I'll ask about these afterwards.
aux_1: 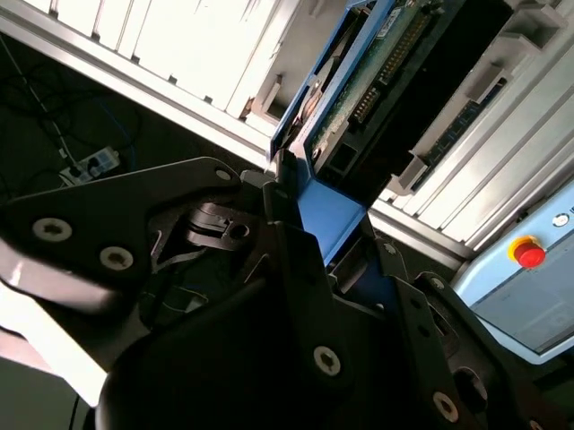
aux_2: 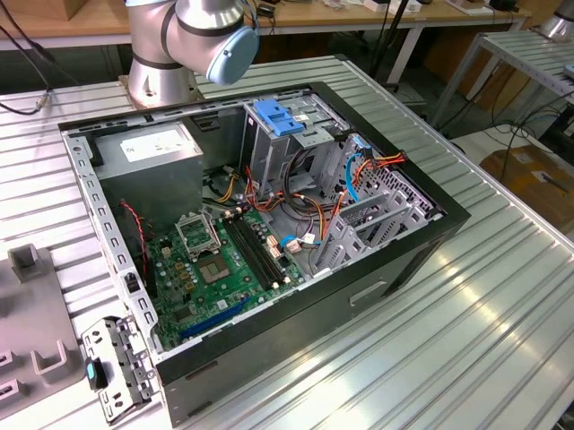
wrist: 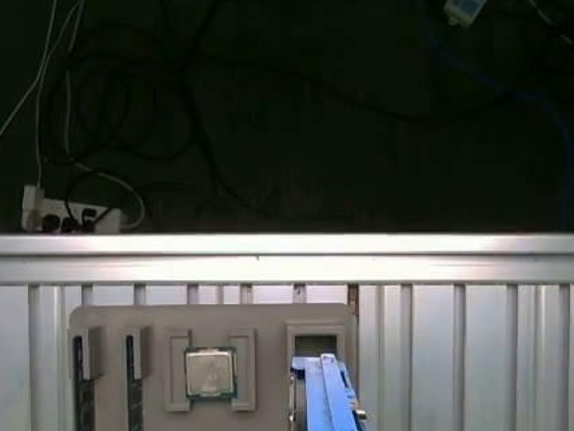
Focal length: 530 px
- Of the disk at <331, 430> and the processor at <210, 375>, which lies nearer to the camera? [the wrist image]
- The disk.
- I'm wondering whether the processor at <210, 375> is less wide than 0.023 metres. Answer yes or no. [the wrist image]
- No.
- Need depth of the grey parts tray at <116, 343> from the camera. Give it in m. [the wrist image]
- 0.386 metres.
